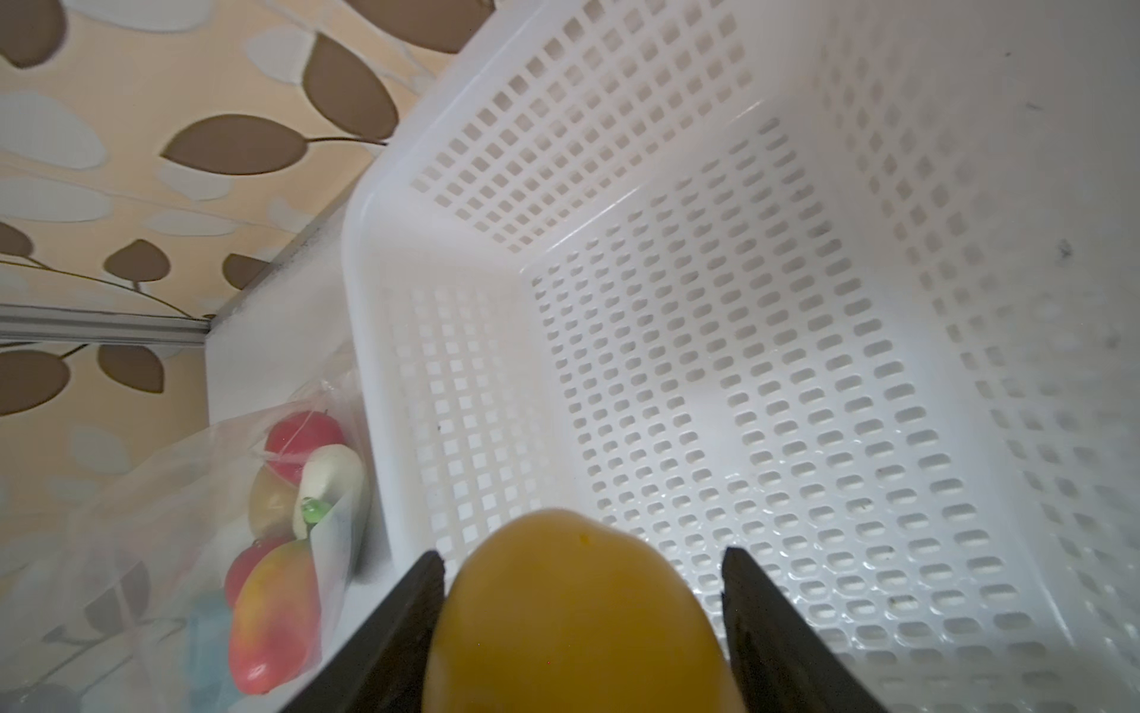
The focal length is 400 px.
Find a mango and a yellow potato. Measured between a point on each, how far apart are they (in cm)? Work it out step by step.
Mango: at (275, 632), depth: about 25.8 cm
Yellow potato: at (572, 620), depth: about 6.8 cm
Gap in the image plane: about 23.7 cm
Depth gap = 25.8 - 6.8 = 19.0 cm
Straight-line distance = sqrt(gap in the image plane^2 + depth gap^2) = sqrt(23.7^2 + 19.0^2) = 30.4 cm
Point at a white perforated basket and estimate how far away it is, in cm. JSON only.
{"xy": [742, 251], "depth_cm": 21.0}
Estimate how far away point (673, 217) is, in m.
0.23
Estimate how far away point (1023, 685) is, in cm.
15.0
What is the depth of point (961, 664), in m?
0.16
